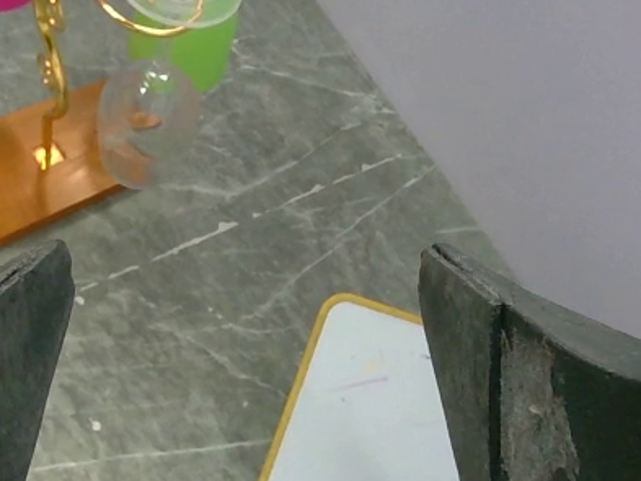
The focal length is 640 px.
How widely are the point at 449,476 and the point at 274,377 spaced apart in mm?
173

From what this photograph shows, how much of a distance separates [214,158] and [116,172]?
24.9 cm

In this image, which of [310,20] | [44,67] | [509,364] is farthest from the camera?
[310,20]

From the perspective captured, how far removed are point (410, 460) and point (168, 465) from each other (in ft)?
0.656

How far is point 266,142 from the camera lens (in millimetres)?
725

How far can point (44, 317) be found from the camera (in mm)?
127

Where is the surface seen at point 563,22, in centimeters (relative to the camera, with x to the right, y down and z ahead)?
(22.5, -20.3, 59.4)

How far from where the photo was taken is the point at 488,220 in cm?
77.0

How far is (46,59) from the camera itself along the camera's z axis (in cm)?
48.4

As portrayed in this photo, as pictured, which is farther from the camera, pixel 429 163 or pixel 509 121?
pixel 429 163

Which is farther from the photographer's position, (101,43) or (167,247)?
(101,43)

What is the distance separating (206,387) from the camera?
58.7 centimetres

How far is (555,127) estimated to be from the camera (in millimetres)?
648

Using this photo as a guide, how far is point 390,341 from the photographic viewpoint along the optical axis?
523 mm

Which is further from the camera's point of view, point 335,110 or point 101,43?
point 335,110

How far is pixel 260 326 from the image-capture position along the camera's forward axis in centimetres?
62.9

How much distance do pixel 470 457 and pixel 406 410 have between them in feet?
1.391

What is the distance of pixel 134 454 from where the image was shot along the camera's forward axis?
543 millimetres

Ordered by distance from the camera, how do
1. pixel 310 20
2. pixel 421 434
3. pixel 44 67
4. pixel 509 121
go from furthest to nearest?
pixel 310 20, pixel 509 121, pixel 421 434, pixel 44 67

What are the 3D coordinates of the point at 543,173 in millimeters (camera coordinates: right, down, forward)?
(231, -71, 682)

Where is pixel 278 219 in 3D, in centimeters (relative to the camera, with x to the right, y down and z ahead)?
(-4.6, -2.3, 68.7)

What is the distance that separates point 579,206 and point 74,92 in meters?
0.531

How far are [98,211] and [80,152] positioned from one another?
0.062 m
